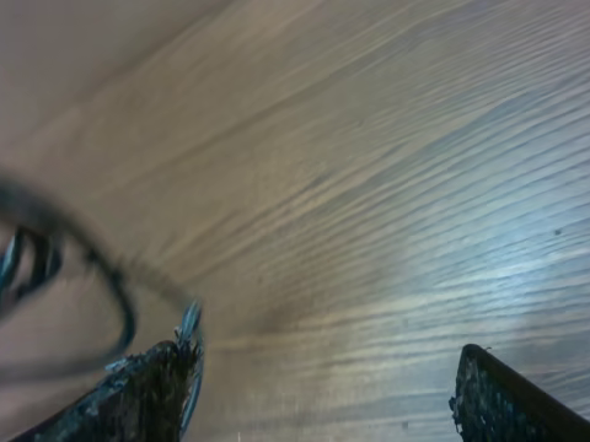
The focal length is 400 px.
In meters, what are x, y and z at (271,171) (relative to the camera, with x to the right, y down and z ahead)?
(-0.022, -0.048, 0.389)

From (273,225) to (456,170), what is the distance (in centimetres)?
16.9

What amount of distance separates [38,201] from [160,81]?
0.26m

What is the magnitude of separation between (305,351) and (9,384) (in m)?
0.43

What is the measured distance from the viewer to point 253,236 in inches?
15.13

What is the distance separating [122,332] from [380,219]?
1.022 feet

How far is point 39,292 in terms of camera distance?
1.771 feet

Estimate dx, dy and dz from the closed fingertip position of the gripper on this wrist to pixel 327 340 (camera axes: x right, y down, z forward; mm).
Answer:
(20, 64, 232)

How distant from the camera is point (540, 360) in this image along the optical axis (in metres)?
0.25

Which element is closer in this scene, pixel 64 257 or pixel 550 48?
pixel 550 48

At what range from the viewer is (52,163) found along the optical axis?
0.59 meters

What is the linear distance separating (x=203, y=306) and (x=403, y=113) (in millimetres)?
261

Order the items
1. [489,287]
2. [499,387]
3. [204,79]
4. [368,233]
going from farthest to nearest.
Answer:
1. [204,79]
2. [368,233]
3. [489,287]
4. [499,387]

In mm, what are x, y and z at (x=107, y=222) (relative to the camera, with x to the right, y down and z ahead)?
(-224, 2, 498)

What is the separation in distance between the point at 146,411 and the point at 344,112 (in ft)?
1.06

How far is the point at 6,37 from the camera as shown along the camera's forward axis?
0.48m

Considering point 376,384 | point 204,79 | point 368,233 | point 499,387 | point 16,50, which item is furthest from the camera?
point 16,50

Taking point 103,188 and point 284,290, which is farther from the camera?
point 103,188

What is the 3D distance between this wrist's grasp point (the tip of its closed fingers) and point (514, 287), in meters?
0.22

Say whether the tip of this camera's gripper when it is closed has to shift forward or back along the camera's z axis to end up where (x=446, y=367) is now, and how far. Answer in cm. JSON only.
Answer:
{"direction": "forward", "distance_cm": 18.2}

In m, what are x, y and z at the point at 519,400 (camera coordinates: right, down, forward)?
(0.038, 0.031, 0.065)

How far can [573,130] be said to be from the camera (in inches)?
10.37

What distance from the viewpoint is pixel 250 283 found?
14.82 inches

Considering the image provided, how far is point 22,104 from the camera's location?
58.7 cm

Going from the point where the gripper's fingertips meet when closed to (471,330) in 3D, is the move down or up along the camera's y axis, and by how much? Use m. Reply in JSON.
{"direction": "down", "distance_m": 0.044}

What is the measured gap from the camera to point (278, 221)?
0.37 meters

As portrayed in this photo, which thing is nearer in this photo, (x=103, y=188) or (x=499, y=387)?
(x=499, y=387)
